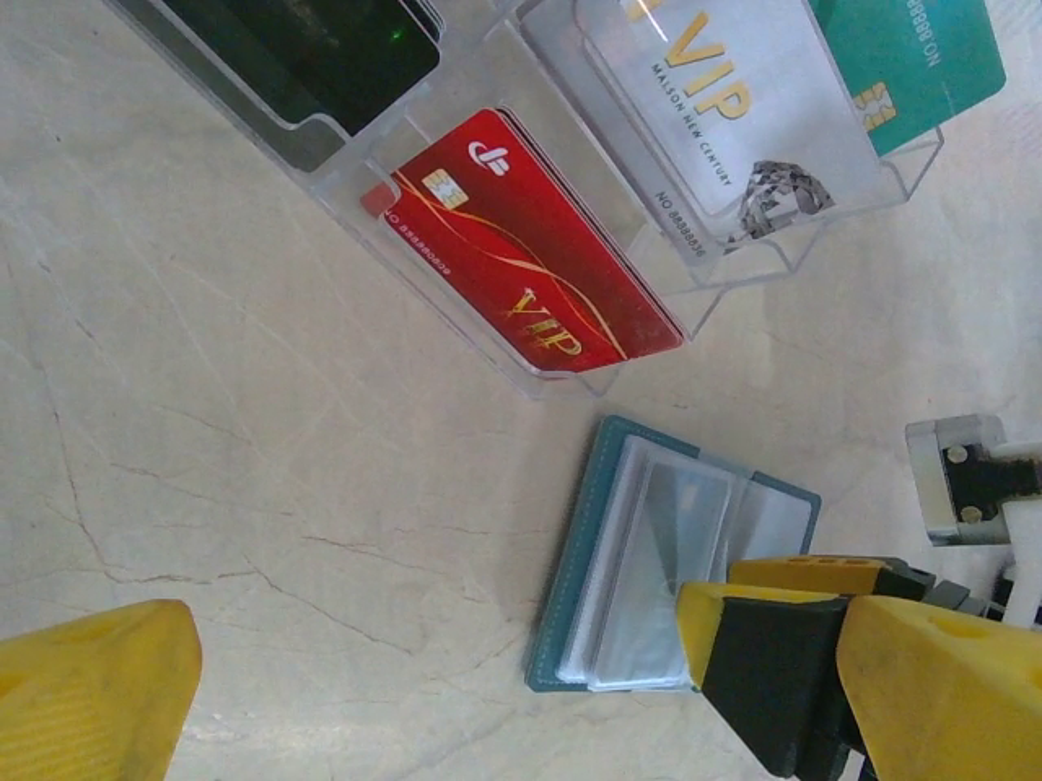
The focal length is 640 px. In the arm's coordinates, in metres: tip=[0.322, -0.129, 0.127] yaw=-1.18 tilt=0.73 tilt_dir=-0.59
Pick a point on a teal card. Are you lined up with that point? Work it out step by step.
Teal card: at (917, 61)
Where the gripper would land if lowered straight down: (286, 497)
Offset right in the image ~ 0.122 m
Offset up in the image ~ 0.112 m
Image right, in the arm's axes = (cos(yaw), sin(yaw)) = (cos(-1.18), sin(-1.18)) = (0.381, -0.925)
Image up, in the arm's axes = (-sin(yaw), cos(yaw)) = (0.925, 0.381)
Move = offset right * image right + offset up * image up = 0.122 * (0.381, -0.925) + 0.112 * (0.925, 0.381) = (0.150, -0.070) m
New position = tip + move = (0.322, -0.129) + (0.150, -0.070) = (0.472, -0.199) m
Length of the move = sqrt(0.150**2 + (-0.070)**2) = 0.166 m
Lined up (within 0.02 m)? 0.166 >= 0.02, so no
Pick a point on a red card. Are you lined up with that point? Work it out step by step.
Red card: at (482, 210)
Where the gripper would land if lowered straight down: (286, 497)
Offset right in the image ~ 0.041 m
Offset up in the image ~ 0.077 m
Image right, in the arm's axes = (cos(yaw), sin(yaw)) = (cos(-1.18), sin(-1.18)) = (0.381, -0.925)
Image up, in the arm's axes = (-sin(yaw), cos(yaw)) = (0.925, 0.381)
Move = offset right * image right + offset up * image up = 0.041 * (0.381, -0.925) + 0.077 * (0.925, 0.381) = (0.087, -0.009) m
New position = tip + move = (0.322, -0.129) + (0.087, -0.009) = (0.409, -0.138) m
Length of the move = sqrt(0.087**2 + (-0.009)**2) = 0.087 m
Lined up (within 0.02 m)? 0.087 >= 0.02, so no
